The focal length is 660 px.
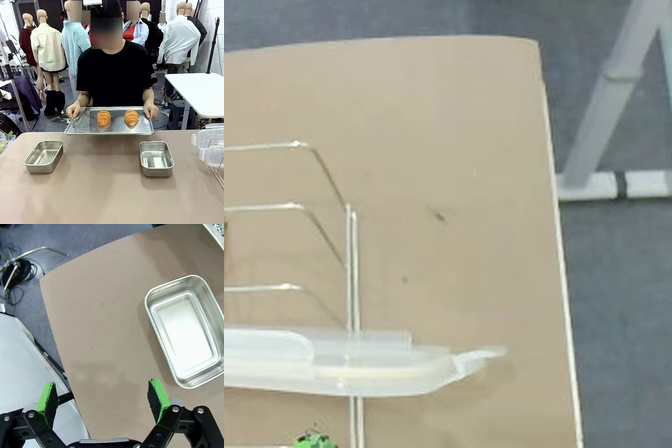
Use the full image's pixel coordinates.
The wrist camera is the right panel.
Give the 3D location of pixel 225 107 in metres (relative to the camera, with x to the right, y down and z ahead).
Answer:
(-0.166, -0.088, 0.465)

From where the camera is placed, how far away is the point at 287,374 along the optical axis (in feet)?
0.710

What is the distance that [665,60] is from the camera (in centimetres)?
175.0

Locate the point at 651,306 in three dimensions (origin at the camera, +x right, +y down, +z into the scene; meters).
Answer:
(0.461, 0.185, 1.435)

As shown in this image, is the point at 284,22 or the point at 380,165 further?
the point at 284,22

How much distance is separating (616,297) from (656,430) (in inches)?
12.48

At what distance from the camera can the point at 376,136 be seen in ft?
1.494

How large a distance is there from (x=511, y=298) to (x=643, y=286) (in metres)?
1.132

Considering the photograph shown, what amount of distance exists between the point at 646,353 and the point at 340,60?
1115 mm

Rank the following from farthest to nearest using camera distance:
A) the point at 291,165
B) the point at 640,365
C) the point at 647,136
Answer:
the point at 647,136 → the point at 640,365 → the point at 291,165

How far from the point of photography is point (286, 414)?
0.372 m

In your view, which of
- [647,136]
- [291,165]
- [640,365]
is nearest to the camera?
[291,165]

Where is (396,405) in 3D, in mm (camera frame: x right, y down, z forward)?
(-32, 106, 376)

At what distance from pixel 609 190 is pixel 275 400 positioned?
1285mm

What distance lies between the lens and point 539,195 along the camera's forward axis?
1.431 ft

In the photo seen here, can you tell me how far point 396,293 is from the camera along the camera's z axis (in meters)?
0.406

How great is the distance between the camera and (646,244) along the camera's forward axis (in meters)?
1.507

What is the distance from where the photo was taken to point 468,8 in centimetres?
183.3

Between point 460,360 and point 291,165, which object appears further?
point 291,165

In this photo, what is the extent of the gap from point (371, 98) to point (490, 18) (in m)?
1.447

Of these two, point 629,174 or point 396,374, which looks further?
point 629,174

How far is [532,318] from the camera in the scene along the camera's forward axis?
40.1 cm

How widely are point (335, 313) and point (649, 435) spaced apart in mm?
1098
